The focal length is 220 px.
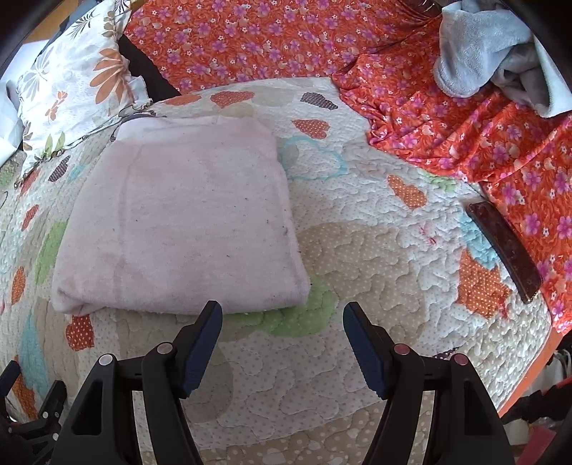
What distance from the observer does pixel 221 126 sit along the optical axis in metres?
0.234

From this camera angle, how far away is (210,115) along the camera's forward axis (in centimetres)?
30.0

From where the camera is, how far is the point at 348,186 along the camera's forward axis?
234 millimetres

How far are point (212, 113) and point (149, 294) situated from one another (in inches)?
12.44

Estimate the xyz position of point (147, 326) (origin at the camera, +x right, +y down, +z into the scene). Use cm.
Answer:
(-10.1, 6.0, 13.4)

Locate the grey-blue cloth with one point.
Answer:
(493, 54)

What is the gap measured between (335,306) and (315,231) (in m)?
0.071

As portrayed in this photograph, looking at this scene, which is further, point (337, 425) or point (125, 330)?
point (125, 330)

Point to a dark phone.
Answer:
(504, 247)

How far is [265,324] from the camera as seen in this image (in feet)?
0.477

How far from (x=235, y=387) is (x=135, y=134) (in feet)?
1.051

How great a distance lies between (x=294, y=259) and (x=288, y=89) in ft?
1.346

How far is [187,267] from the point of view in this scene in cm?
13.1

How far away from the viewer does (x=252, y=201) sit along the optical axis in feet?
0.516

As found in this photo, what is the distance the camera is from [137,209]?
14.3 cm

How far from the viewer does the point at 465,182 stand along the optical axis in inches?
9.88

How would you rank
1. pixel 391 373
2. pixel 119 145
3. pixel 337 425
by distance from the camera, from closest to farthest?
pixel 391 373
pixel 337 425
pixel 119 145

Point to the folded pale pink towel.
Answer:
(186,222)

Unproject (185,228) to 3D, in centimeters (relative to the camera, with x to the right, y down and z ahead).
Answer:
(-6.7, -1.3, 14.2)

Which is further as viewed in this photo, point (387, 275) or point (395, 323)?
point (387, 275)

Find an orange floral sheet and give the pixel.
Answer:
[272, 39]
